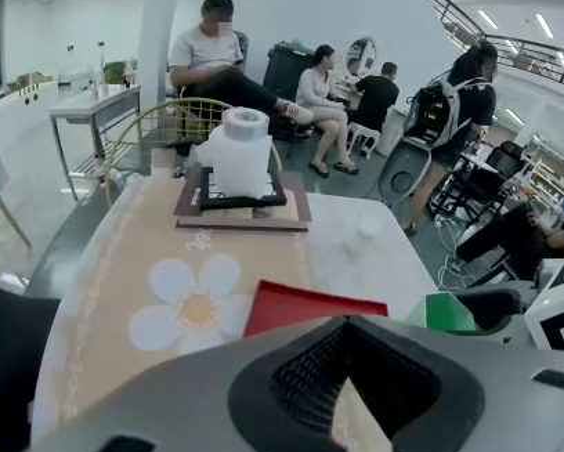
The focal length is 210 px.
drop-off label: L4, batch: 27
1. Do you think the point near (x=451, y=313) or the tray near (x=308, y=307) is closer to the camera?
the point near (x=451, y=313)
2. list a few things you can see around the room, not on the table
seated people, backpack, chairs, railing
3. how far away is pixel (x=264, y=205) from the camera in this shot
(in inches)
approximately 15.2 inches
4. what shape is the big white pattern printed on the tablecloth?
It's a flower with rounded petals.
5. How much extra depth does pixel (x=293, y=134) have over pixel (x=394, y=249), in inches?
approximately 71.9 inches
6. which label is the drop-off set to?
The drop-off label is L4.
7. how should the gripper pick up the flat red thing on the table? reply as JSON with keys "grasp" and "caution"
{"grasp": "pinch it by a raised edge", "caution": "keep it level and lift slowly"}
